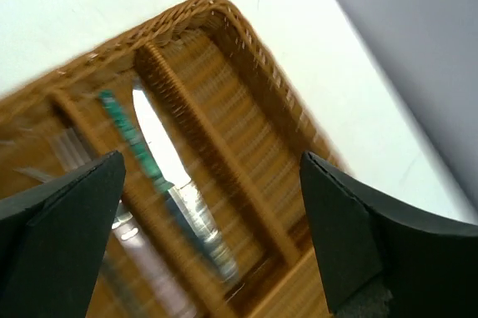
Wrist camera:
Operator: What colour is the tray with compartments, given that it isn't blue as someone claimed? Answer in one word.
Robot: Brown
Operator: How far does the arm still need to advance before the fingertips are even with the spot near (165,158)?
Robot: 9.9 cm
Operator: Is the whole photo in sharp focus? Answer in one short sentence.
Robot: No, much of the photo is blurry, especially towards the edges.
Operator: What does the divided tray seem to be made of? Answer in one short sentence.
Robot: It seems to be made of a woven material such as wicker or rattan.
